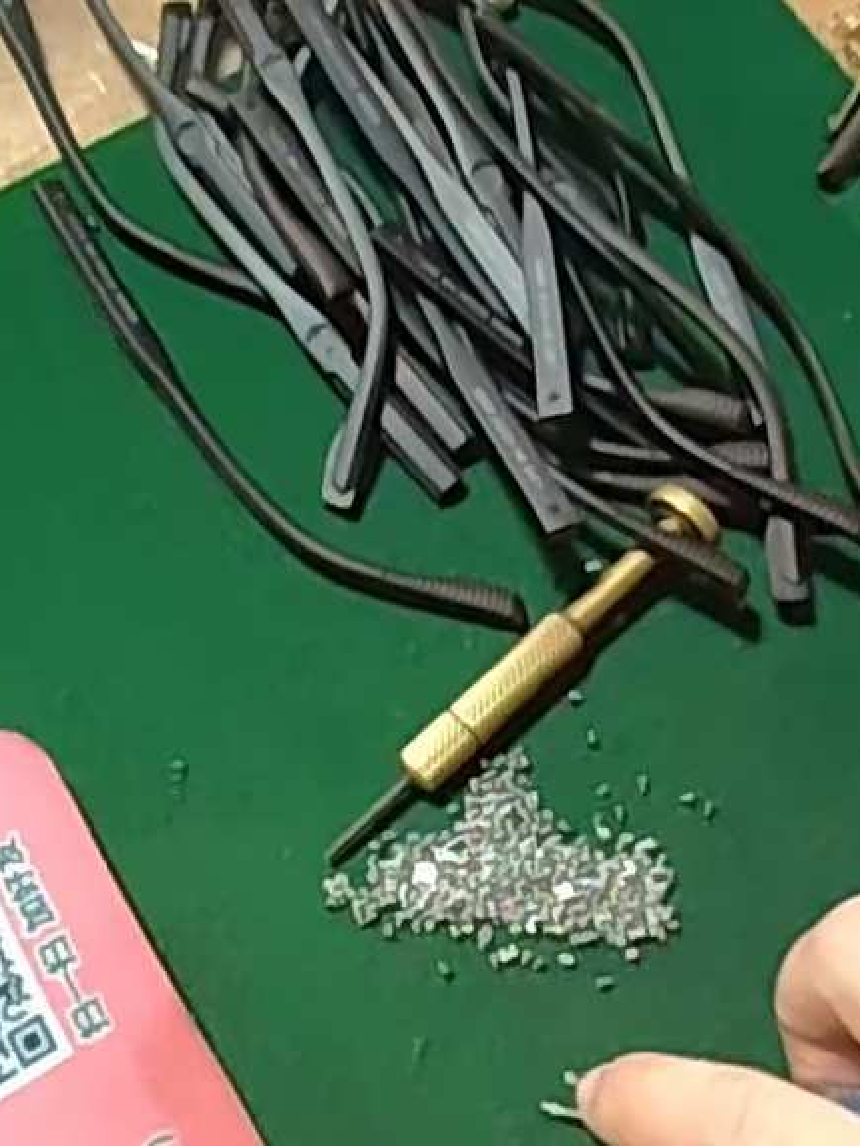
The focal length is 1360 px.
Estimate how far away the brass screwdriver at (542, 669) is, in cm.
25.1
